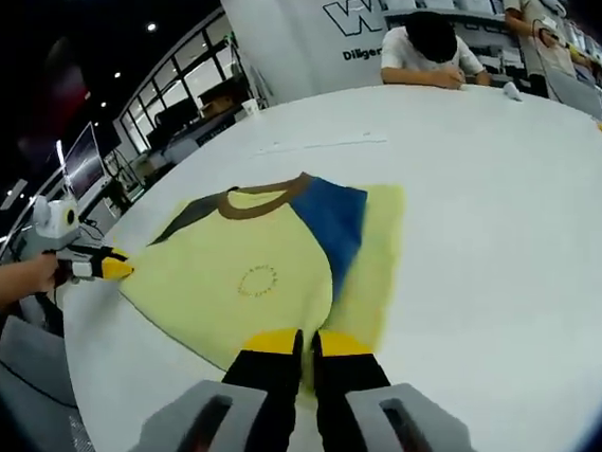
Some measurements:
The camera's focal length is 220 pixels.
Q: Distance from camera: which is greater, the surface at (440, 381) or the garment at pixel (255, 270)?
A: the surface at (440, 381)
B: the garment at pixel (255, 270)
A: B: the garment at pixel (255, 270)
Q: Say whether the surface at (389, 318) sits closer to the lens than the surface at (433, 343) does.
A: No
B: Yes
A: A: No
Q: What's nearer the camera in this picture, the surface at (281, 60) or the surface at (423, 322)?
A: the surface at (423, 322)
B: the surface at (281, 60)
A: A: the surface at (423, 322)
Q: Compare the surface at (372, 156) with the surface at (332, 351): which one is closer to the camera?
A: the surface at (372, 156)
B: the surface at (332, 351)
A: B: the surface at (332, 351)
